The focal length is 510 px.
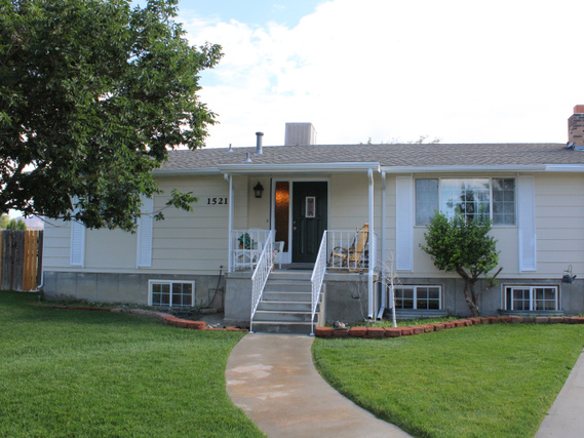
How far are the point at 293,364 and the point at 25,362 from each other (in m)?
3.25

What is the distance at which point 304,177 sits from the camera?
11.4 m

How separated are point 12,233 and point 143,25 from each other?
882 centimetres

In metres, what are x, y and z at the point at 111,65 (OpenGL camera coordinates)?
(-2.68, 2.29, -7.59)

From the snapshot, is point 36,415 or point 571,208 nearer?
point 36,415

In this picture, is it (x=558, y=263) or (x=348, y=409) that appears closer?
(x=348, y=409)

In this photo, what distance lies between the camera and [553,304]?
10550 millimetres

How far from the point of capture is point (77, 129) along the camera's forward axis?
656cm

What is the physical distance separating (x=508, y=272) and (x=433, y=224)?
76.5 inches

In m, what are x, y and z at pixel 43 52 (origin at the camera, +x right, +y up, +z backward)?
(-3.15, 2.11, -6.51)

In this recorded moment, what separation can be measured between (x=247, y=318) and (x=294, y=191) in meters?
3.35

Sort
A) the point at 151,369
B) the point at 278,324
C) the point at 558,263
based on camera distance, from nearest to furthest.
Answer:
the point at 151,369 < the point at 278,324 < the point at 558,263

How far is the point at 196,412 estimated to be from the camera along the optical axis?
454cm

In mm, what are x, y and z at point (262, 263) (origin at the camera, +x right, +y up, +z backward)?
(-568, -845, -9721)

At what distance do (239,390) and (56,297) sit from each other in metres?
8.58

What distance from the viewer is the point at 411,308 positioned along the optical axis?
426 inches

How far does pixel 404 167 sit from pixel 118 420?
7693 millimetres

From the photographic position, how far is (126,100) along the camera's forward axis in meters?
7.25

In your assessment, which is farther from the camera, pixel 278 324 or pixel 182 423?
pixel 278 324

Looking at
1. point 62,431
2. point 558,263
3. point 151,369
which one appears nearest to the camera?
point 62,431

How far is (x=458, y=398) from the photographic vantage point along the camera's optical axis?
189 inches

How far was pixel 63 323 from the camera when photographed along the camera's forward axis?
352 inches

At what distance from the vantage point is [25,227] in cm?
1763
